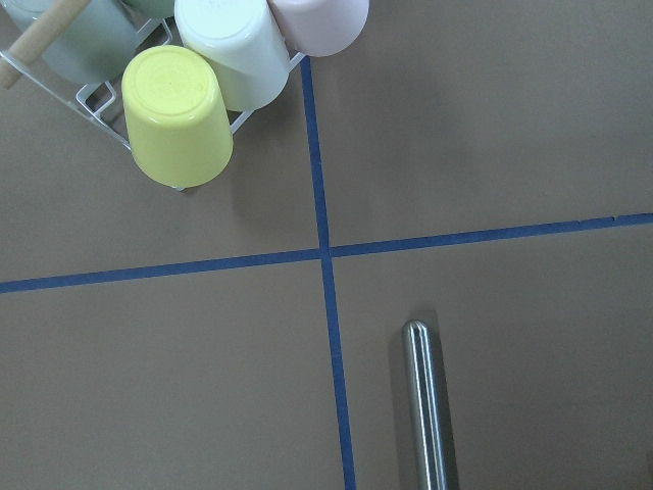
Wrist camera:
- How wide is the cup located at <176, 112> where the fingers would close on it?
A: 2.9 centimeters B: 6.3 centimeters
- B: 6.3 centimeters
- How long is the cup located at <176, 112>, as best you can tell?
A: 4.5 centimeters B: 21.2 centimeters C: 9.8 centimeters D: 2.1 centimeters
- C: 9.8 centimeters
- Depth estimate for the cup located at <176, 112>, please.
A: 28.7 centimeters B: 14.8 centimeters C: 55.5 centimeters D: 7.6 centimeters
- A: 28.7 centimeters
